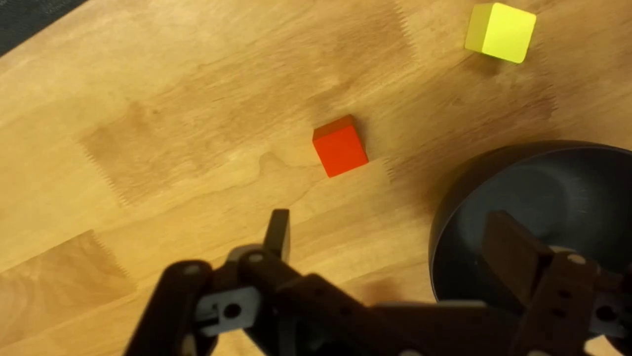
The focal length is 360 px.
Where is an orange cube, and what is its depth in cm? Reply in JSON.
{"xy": [340, 151], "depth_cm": 26.5}
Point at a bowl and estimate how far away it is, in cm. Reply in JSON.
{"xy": [533, 187], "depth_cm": 29.8}
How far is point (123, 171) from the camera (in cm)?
30.9
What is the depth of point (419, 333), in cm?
8.4
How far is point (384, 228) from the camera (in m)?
0.32
